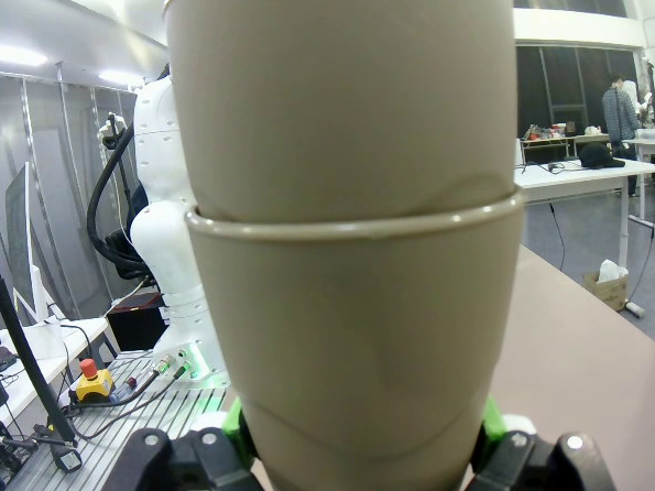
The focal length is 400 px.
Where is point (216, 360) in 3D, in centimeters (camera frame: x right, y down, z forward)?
(-25.1, 25.8, 83.6)

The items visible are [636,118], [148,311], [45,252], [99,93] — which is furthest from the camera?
[99,93]

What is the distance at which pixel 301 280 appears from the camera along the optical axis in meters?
0.062

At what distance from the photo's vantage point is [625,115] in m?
3.375

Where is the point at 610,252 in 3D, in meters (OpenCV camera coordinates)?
(2.379, 0.047, 2.712)

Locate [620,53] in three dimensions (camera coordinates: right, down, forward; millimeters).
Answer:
(5061, -3396, 4888)

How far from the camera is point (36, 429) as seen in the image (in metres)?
0.512

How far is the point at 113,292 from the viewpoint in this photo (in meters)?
4.236

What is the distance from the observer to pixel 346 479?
80mm

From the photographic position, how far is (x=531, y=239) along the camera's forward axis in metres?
3.452

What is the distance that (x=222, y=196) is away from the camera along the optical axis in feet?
0.210

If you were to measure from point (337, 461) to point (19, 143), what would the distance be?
3.906m

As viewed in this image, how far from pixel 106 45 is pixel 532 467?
4.334 meters

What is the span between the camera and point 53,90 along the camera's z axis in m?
3.119

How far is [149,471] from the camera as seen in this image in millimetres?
75

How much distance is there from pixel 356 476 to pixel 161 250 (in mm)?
717

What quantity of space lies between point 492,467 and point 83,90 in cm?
496.2

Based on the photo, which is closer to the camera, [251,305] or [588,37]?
[251,305]

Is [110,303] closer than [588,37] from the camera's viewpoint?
Yes

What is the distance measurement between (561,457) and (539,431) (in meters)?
0.336

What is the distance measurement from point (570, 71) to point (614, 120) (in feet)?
7.250

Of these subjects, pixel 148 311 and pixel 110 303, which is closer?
pixel 148 311

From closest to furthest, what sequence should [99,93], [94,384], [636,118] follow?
[94,384]
[636,118]
[99,93]
